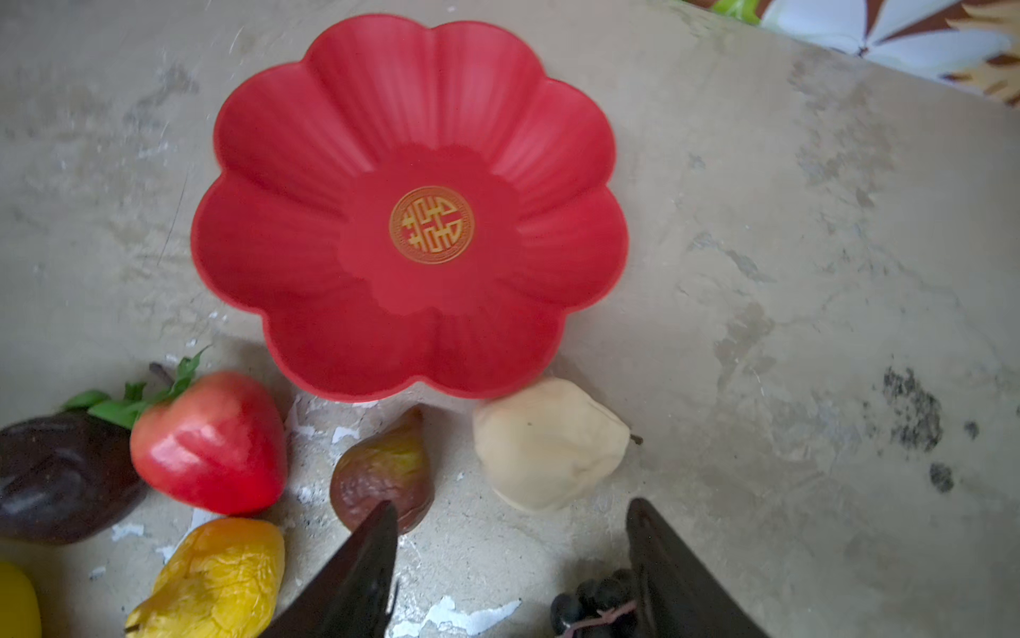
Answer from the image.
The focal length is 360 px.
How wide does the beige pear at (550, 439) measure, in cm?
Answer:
8 cm
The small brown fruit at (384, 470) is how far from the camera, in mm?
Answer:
176 mm
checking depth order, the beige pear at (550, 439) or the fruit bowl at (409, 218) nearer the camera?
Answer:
The beige pear
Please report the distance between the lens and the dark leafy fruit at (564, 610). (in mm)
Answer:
187 mm
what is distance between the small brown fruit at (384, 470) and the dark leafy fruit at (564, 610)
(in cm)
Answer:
12 cm
